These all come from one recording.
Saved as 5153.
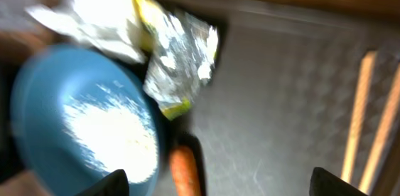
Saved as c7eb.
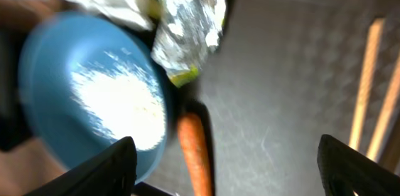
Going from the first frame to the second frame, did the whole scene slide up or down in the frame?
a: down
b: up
b: up
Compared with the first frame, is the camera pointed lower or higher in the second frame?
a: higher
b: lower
b: lower
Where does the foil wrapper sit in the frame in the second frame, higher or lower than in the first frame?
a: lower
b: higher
b: higher
